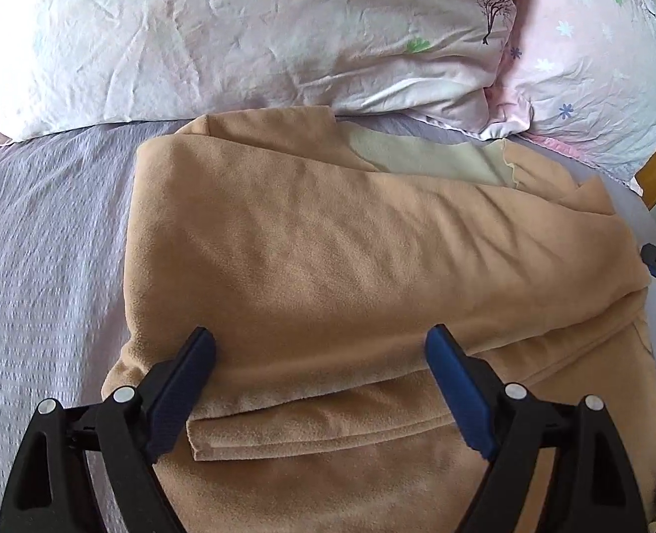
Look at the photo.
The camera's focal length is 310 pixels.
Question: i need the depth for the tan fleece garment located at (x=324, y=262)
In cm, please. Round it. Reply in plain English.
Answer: The camera sees the tan fleece garment located at (x=324, y=262) at a depth of 13 cm.

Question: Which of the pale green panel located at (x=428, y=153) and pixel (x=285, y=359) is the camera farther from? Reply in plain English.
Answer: Of the pale green panel located at (x=428, y=153) and pixel (x=285, y=359), the camera is farther from the pale green panel located at (x=428, y=153).

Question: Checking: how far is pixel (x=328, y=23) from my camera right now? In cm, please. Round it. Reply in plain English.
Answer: Pixel (x=328, y=23) has a depth from the camera of 15 cm.

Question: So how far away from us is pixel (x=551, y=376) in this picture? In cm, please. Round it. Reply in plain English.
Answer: Measured from the camera, pixel (x=551, y=376) is 14 cm away.

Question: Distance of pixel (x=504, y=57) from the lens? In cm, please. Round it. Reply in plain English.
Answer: Looking through the camera, pixel (x=504, y=57) is about 24 cm away.

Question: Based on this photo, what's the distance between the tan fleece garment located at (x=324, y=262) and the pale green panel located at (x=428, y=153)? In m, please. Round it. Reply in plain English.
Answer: Between the tan fleece garment located at (x=324, y=262) and the pale green panel located at (x=428, y=153), the distance is 0.15 m.

